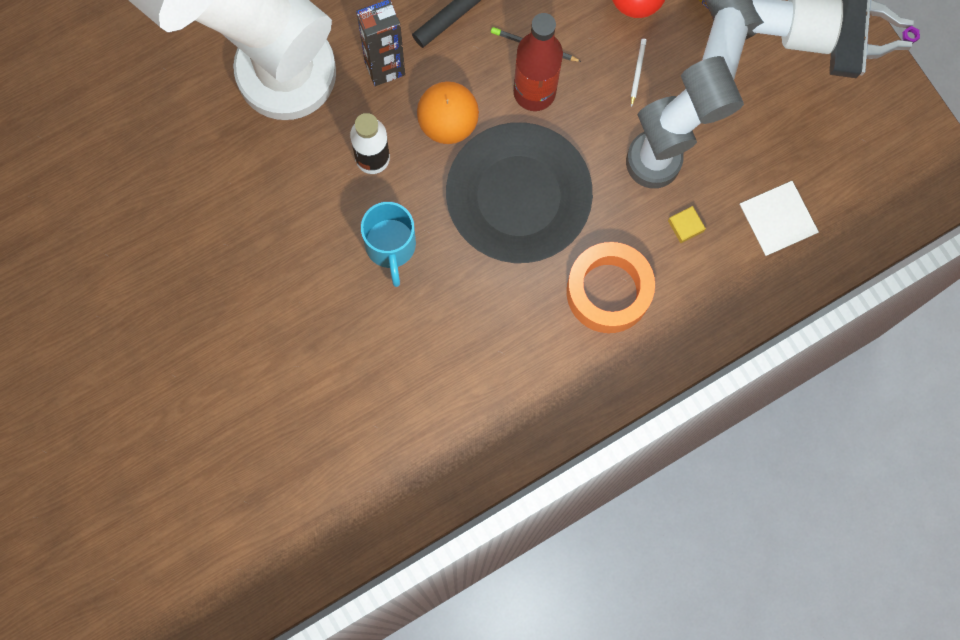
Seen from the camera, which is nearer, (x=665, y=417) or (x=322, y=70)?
(x=665, y=417)

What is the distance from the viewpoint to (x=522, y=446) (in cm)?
198.3

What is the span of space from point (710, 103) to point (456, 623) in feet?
4.12

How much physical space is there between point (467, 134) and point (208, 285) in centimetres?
40.5

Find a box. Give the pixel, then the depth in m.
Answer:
[381,42], 1.948 m

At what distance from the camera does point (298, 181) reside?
6.743 feet

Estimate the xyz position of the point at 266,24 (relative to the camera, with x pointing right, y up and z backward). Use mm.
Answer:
(-255, 354, -1795)

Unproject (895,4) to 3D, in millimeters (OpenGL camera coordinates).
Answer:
(824, 626, -2975)

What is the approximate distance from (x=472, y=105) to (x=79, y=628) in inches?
33.64

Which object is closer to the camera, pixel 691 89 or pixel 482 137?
pixel 691 89

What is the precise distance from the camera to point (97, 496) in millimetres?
1962

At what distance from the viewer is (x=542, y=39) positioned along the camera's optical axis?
6.137 feet

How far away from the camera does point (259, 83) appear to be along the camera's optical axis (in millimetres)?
2047

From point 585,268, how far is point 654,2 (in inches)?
15.24

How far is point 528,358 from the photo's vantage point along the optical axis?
2.01m

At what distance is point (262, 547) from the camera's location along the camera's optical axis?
1951mm

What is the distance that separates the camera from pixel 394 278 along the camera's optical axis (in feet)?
6.45

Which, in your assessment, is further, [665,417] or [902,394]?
[902,394]

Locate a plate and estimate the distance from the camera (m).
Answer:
(519, 192), 2.052 m
